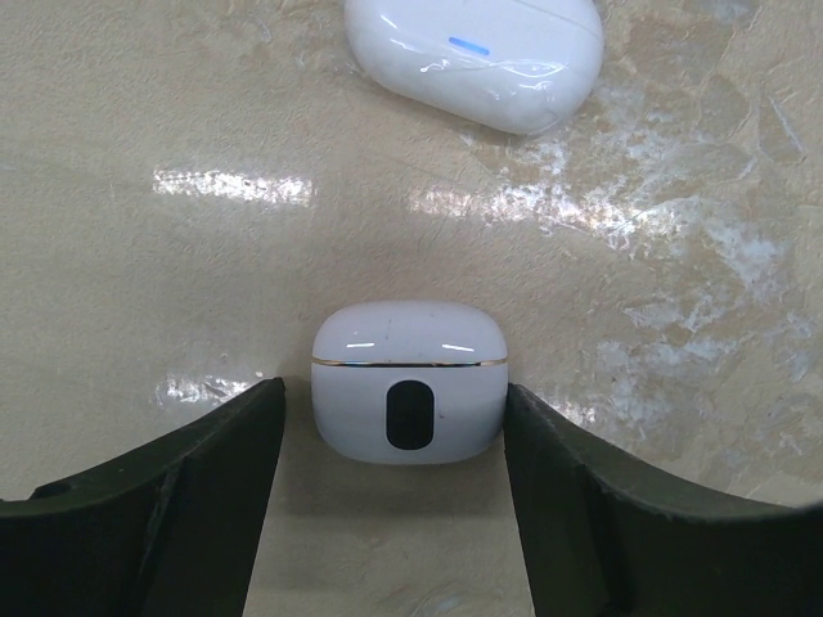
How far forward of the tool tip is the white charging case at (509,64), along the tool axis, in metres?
0.044 meters
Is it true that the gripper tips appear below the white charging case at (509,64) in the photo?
yes
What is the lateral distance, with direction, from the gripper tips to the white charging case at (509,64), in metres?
right: 0.030 meters
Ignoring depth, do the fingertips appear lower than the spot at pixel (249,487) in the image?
no
